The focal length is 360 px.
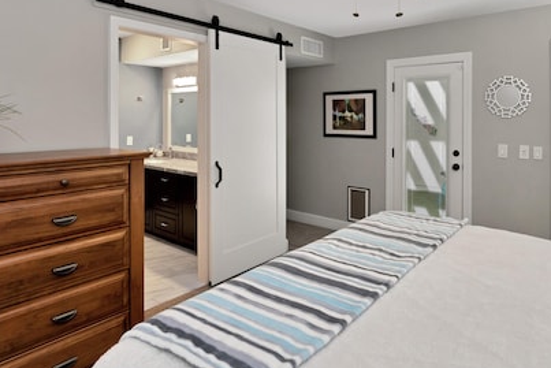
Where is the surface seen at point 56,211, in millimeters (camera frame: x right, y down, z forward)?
(-1082, 120, 2007)

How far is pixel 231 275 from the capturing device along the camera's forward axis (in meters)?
3.61

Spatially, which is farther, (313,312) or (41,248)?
(41,248)

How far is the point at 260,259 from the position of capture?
3.88 meters

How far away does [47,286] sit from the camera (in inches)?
79.6

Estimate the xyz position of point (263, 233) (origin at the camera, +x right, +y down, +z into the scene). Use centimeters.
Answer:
(-10, 49, 390)

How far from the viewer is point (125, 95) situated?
16.8 ft

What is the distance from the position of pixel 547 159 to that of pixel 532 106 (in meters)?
0.52

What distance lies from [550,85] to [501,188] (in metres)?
1.08

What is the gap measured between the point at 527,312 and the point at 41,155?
8.00 feet

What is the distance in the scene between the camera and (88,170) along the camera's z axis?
209 centimetres

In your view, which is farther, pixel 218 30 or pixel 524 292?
pixel 218 30

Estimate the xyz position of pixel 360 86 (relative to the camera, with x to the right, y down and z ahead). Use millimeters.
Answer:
(1082, -1227, 4365)

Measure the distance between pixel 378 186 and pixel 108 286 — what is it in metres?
3.10

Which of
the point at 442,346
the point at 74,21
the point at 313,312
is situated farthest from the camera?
the point at 74,21

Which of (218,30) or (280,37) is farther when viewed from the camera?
(280,37)

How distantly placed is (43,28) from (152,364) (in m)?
2.18

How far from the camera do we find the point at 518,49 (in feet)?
10.3

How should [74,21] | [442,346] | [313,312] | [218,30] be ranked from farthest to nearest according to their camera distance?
[218,30] > [74,21] > [313,312] > [442,346]

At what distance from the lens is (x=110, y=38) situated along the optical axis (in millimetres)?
2582

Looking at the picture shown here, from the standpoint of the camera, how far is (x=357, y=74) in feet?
14.4

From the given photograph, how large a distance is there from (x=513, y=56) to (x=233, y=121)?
9.16 ft

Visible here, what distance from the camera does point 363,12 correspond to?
337 cm
